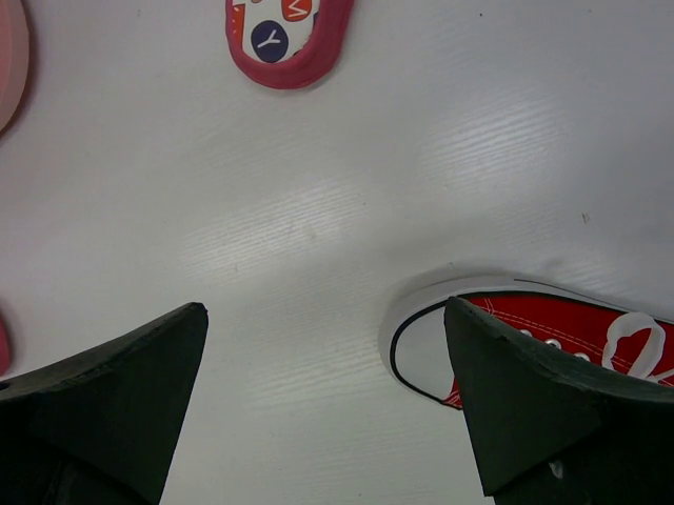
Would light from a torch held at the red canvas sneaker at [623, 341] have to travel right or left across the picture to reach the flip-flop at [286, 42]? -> left
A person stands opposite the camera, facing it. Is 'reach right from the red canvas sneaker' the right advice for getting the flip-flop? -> yes
